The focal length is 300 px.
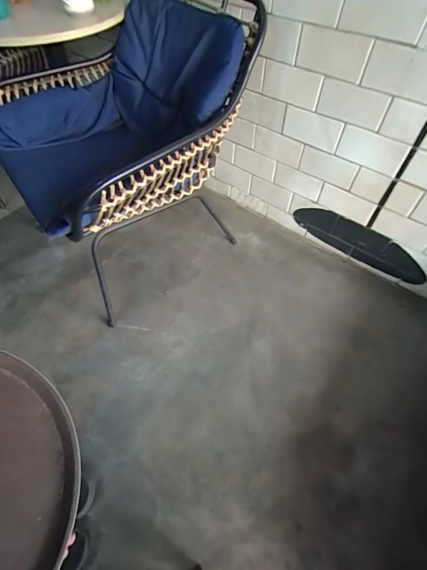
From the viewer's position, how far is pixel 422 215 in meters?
0.888

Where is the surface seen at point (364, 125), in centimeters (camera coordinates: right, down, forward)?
(42.0, -44.4, 83.5)

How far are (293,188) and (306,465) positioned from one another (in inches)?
35.05

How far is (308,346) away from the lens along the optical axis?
3.166 ft

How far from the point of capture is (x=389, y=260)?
1.051 m

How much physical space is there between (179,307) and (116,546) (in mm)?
648

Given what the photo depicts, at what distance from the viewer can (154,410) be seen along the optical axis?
33.92 inches

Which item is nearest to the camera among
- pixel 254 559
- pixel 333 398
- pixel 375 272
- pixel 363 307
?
pixel 254 559

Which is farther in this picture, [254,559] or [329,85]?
[329,85]

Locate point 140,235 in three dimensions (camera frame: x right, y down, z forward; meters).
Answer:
(-0.297, -0.202, 1.220)

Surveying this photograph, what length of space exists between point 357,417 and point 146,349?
2.140 feet

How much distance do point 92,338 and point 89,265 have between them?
0.995 ft

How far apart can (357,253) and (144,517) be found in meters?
1.048

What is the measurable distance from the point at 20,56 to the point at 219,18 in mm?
811

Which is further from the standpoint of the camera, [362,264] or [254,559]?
[362,264]

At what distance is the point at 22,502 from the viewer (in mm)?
321

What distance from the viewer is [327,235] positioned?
1.143 metres

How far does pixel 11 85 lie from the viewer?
89.3 centimetres

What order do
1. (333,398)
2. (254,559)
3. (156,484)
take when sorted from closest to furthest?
(254,559), (156,484), (333,398)

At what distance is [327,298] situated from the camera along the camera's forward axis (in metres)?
1.057

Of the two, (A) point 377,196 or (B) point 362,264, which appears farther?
(B) point 362,264

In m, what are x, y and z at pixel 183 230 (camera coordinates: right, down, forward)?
(-0.127, -0.231, 1.276)

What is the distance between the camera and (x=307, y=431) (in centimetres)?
86.5
